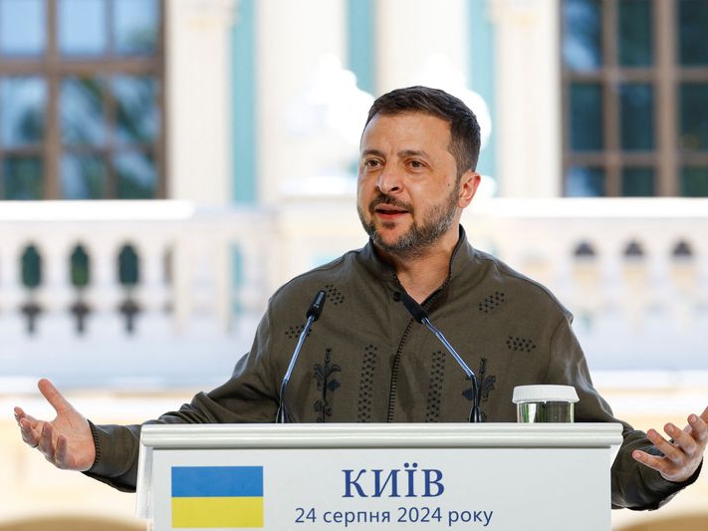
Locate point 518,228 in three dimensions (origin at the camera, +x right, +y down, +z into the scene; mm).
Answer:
(738, -165, 14038)

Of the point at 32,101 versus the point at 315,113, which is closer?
the point at 315,113

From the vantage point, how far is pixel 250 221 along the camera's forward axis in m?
14.2

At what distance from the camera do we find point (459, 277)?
5.96m

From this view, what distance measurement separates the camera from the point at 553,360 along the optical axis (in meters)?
5.78

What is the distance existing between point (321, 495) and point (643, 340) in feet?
32.0

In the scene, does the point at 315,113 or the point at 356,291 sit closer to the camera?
the point at 356,291

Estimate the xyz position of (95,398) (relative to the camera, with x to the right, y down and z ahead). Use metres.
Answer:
(-1.12, 0.58, 13.54)

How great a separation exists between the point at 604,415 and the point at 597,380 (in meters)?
8.03

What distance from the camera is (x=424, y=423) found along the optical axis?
452 centimetres

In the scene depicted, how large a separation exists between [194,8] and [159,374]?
2.92m

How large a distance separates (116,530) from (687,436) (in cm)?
982

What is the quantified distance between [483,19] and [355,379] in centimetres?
1108

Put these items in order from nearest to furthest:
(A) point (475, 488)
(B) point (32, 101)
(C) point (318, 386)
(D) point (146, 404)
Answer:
(A) point (475, 488)
(C) point (318, 386)
(D) point (146, 404)
(B) point (32, 101)

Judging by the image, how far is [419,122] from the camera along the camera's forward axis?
5777mm

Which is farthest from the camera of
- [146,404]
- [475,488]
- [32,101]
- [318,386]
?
[32,101]

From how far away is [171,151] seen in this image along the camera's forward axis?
16.6m

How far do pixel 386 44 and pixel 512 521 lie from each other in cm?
1112

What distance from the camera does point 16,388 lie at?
1357 centimetres

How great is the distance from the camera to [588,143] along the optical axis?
17202 mm

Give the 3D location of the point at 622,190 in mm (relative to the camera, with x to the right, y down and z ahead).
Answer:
(1471, -409, 17108)

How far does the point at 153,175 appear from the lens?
673 inches

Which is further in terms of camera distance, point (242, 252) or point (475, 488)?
point (242, 252)
